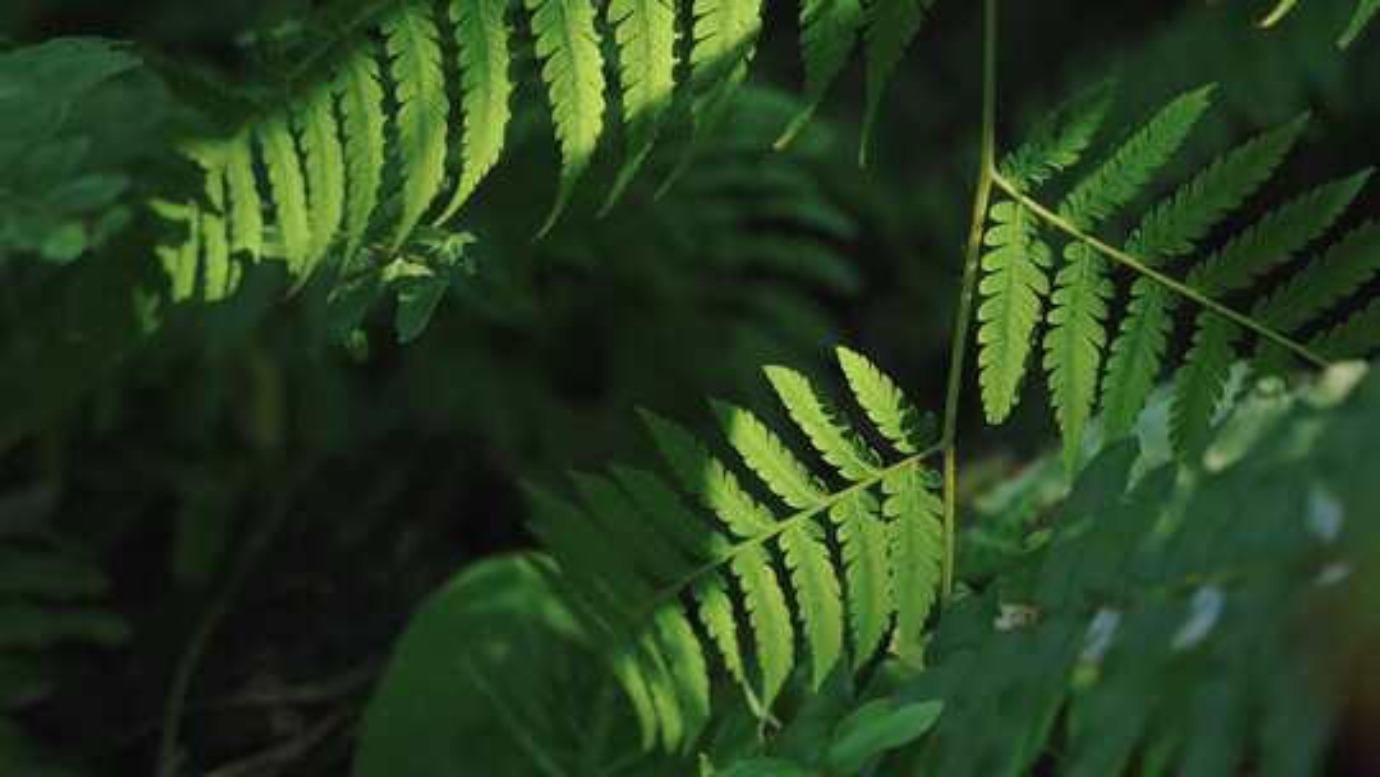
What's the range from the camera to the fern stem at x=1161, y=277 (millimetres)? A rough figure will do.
763

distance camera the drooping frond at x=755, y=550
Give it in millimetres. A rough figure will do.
764

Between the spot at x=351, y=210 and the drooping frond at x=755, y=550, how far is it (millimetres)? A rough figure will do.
148

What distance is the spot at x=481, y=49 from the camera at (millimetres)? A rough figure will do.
789

